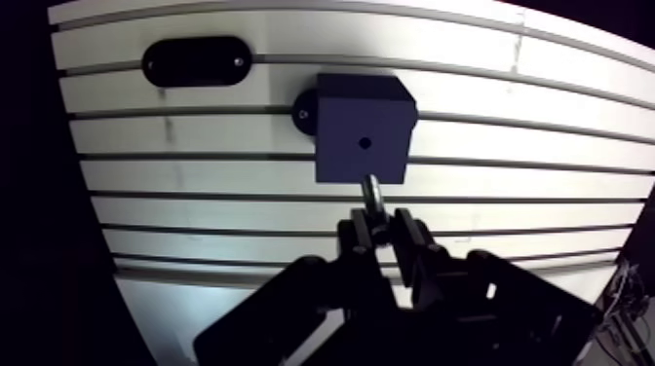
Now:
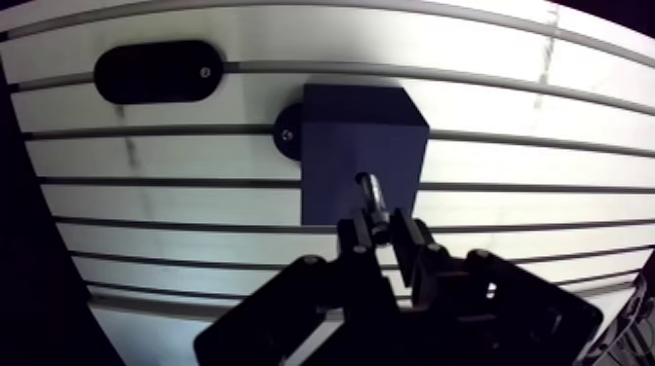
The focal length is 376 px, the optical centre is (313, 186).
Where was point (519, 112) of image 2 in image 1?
[494, 97]
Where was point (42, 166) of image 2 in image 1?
[83, 144]
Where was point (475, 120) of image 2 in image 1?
[457, 103]
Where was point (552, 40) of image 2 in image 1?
[520, 37]
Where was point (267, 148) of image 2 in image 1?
[286, 126]
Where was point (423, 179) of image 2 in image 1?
[411, 153]
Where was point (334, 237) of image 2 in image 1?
[340, 205]
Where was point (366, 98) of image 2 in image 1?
[367, 83]
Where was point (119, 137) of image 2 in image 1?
[159, 116]
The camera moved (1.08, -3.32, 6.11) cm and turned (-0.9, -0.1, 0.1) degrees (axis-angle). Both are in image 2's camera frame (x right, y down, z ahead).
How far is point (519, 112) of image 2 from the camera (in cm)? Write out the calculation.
Match in image 1: (494, 97)
Lens distortion: too large to triangulate
Depth ≈ 27.4 cm
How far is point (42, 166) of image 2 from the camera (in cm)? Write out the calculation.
Match in image 1: (83, 144)
Lens distortion: too large to triangulate
Depth ≈ 29.7 cm
